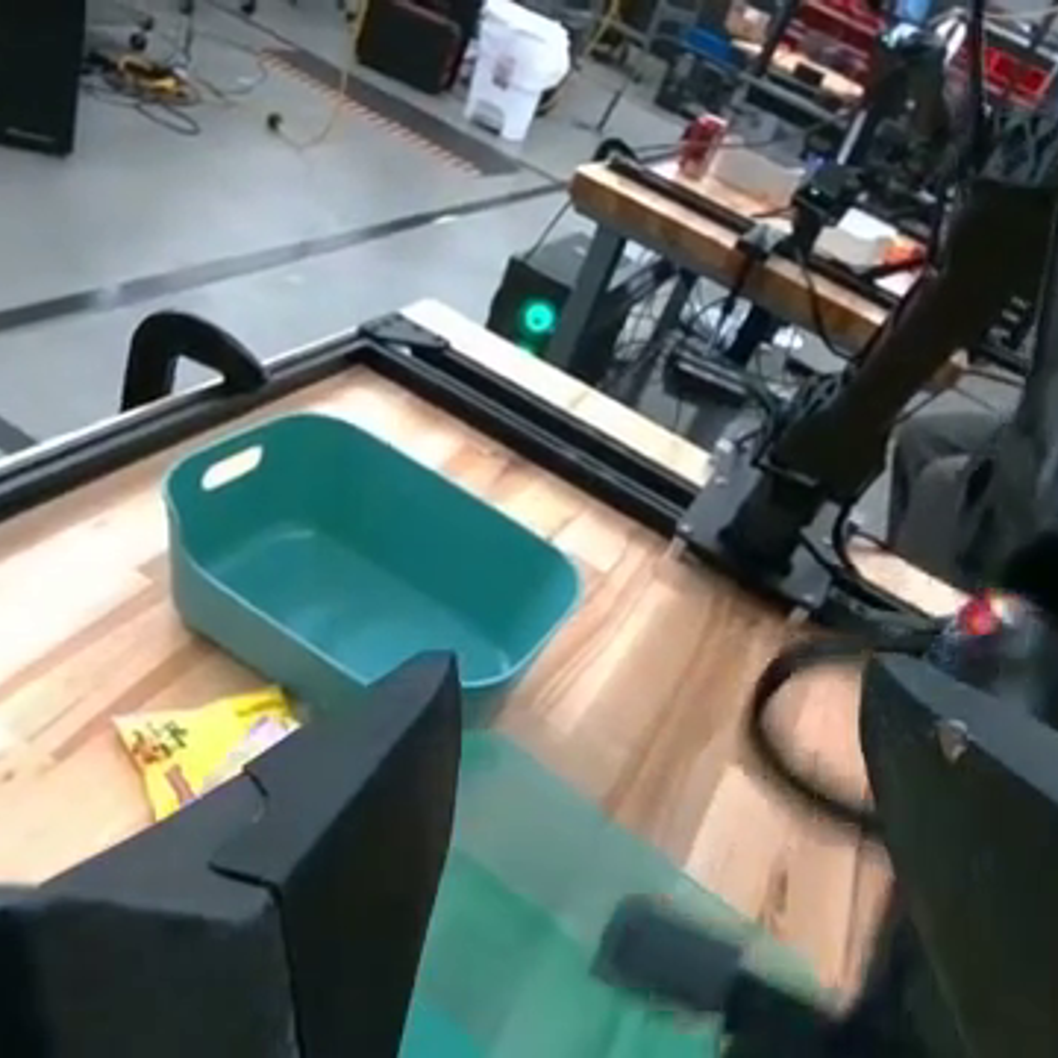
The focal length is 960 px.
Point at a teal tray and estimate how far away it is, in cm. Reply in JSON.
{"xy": [354, 568], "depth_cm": 58.3}
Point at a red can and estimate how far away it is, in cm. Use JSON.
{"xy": [706, 130], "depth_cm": 207.9}
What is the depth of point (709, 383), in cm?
281.5
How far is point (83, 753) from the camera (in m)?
0.419
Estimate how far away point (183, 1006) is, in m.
0.046
